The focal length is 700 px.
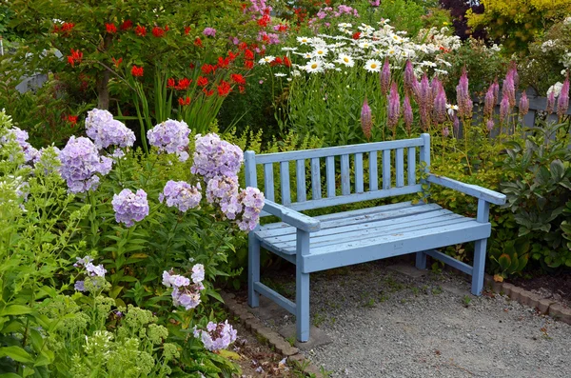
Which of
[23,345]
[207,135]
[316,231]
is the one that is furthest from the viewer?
[316,231]

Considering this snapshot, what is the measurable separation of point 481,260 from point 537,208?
0.53m

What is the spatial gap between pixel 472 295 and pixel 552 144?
3.72 feet

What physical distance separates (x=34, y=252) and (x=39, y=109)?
10.7ft

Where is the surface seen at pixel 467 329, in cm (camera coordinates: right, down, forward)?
(104, 81, 402)

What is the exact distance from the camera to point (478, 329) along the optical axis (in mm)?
4023

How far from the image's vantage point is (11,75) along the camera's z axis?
5.35 m

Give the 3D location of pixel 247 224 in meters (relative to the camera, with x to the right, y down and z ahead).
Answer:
(-0.15, 0.14, 2.86)

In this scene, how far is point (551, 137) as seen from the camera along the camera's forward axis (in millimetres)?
5438

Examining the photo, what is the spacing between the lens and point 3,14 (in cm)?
1013

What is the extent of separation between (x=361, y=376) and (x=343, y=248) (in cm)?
67

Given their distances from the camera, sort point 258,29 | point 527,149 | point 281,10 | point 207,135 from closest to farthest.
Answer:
point 207,135 < point 527,149 < point 258,29 < point 281,10

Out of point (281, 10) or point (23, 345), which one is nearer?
point (23, 345)

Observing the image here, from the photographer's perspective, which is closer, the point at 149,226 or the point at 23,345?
the point at 23,345

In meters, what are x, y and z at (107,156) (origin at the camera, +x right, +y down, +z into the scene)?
(-0.79, -0.14, 3.11)

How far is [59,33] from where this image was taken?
5121 mm

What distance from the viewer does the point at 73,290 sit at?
2.99 m

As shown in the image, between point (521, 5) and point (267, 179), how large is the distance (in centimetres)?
631

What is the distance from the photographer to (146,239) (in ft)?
9.89

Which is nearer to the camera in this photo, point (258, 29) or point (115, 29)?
point (115, 29)

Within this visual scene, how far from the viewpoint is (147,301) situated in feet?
9.56

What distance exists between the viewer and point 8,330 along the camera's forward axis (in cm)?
175

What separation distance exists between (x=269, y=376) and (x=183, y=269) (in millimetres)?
795
